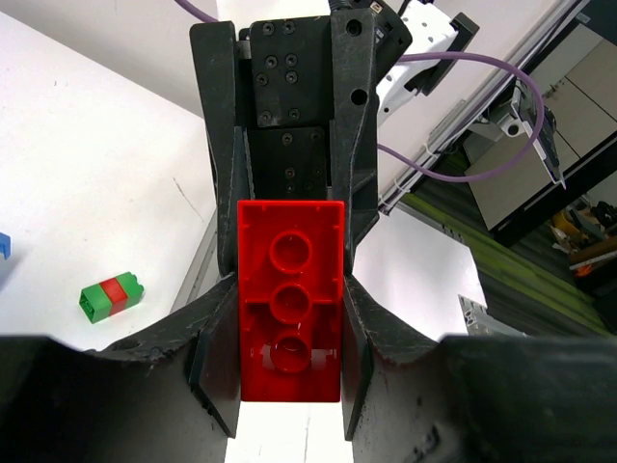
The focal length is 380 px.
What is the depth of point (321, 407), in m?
0.52
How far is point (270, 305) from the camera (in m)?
0.12
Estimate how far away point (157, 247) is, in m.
0.54
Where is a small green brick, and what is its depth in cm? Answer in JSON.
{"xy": [94, 303], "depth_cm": 41.6}
